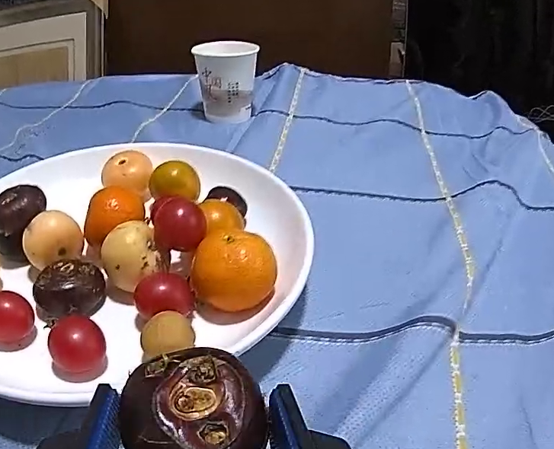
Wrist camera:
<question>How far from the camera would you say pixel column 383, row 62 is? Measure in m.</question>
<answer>~1.267 m</answer>
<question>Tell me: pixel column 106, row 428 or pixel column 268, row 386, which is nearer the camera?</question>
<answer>pixel column 106, row 428</answer>
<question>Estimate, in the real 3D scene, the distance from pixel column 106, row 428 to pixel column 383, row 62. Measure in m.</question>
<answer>~1.327 m</answer>
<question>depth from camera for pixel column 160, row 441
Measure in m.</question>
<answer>~0.098 m</answer>
